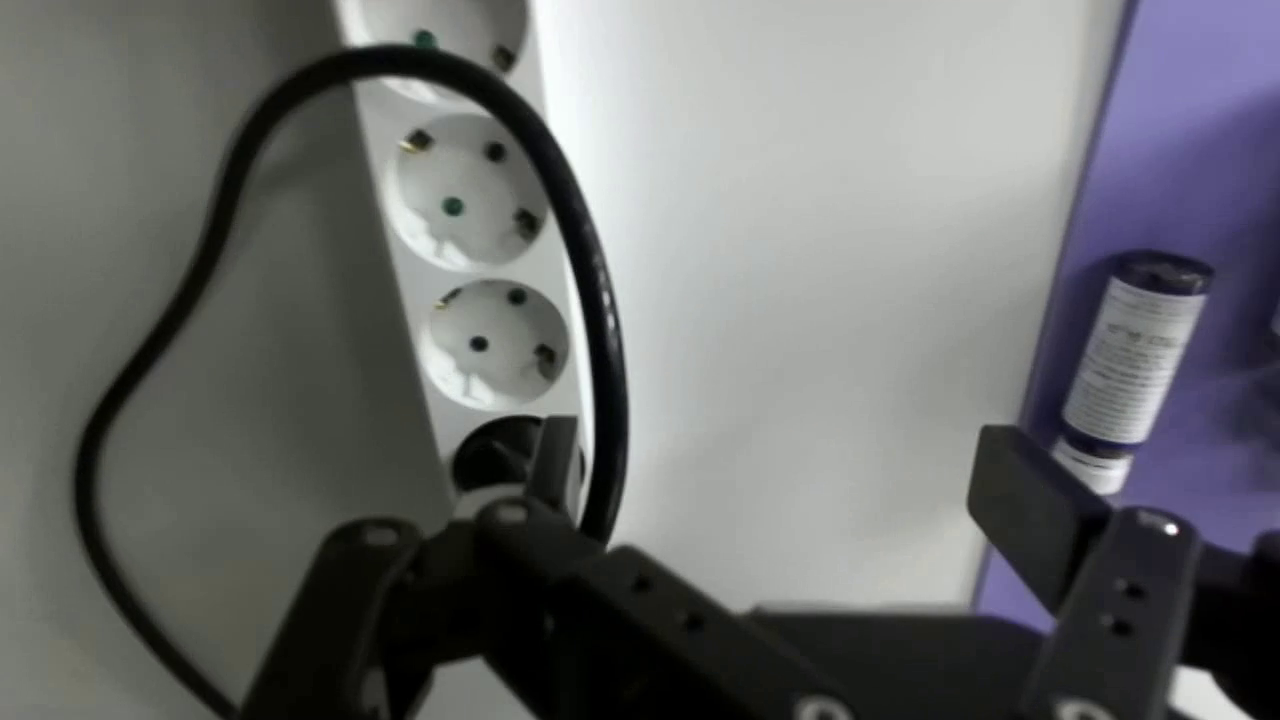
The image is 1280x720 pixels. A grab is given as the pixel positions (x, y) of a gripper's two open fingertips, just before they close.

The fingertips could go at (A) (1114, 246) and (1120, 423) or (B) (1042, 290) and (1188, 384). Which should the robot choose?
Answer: B

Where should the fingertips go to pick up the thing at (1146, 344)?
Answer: [[1038, 360], [1177, 373]]

